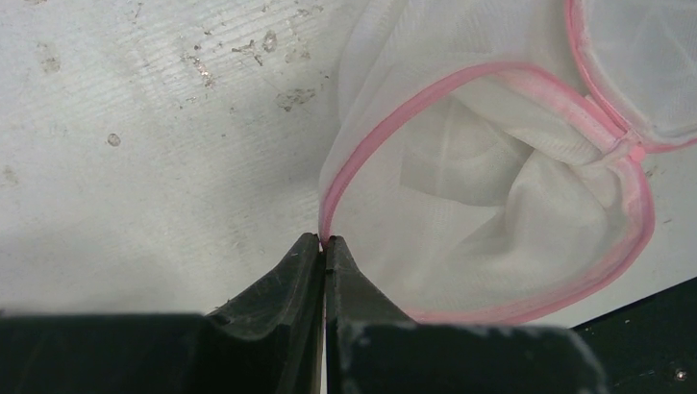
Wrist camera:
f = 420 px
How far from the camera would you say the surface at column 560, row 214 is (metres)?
roughly 0.257 metres
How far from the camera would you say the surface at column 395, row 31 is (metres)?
roughly 0.219 metres
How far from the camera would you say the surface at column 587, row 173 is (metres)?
roughly 0.250 metres
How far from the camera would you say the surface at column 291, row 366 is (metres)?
roughly 0.069 metres
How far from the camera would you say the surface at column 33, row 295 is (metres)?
roughly 0.239 metres
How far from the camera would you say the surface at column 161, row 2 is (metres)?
roughly 0.208 metres
